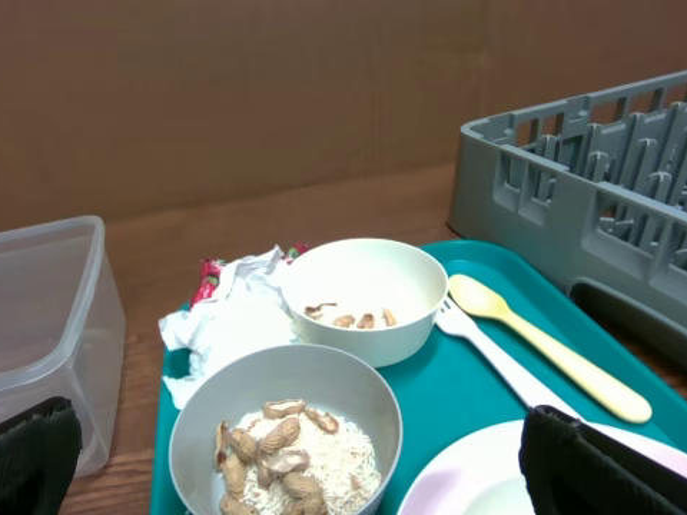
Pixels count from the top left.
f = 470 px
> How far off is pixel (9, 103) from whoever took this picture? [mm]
Depth: 492 mm.
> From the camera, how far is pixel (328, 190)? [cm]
Roughly 60.1 cm from the viewpoint.
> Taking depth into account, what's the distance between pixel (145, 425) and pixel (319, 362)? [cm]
Somewhere around 13.0 cm.
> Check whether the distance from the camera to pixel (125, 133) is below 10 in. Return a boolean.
False
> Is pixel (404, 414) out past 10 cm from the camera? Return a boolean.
True
